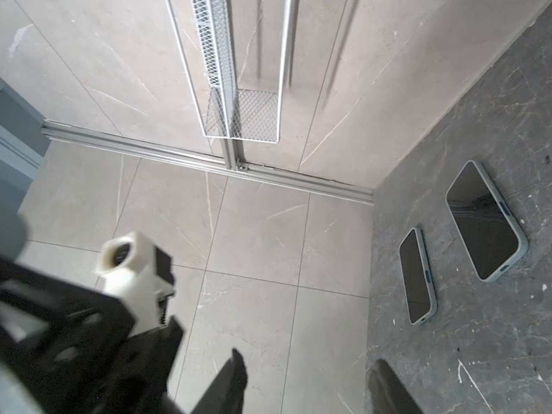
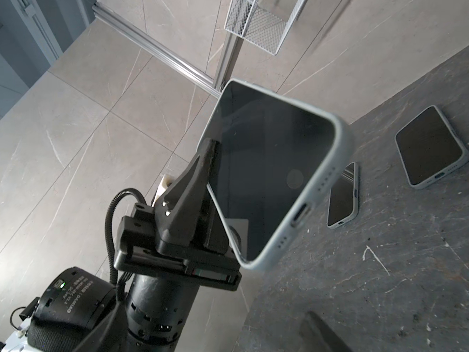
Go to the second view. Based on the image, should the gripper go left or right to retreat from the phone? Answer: left
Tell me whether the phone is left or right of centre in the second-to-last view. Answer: right
